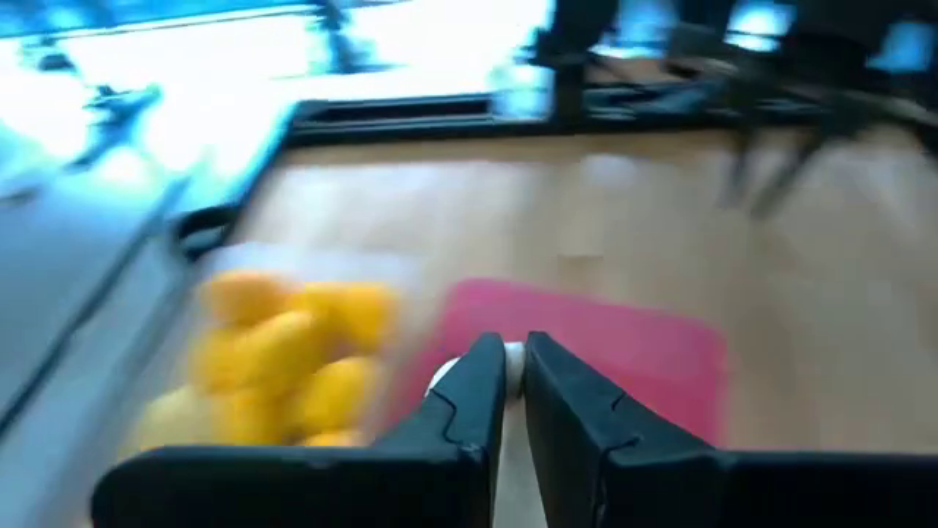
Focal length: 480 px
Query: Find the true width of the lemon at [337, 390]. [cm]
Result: 5.1
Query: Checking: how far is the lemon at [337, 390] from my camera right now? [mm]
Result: 327
